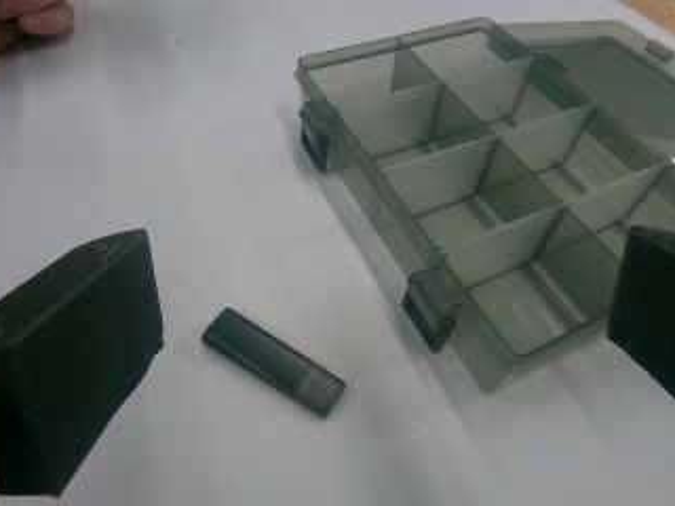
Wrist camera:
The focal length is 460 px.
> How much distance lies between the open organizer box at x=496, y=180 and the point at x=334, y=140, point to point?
about 8.4 centimetres
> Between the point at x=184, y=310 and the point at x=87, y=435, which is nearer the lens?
the point at x=87, y=435
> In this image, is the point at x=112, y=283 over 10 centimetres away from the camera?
no
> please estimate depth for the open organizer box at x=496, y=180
about 22.8 centimetres
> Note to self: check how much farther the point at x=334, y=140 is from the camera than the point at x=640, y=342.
about 14.8 centimetres
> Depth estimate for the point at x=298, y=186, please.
about 25.1 centimetres
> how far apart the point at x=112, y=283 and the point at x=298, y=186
about 18.1 centimetres
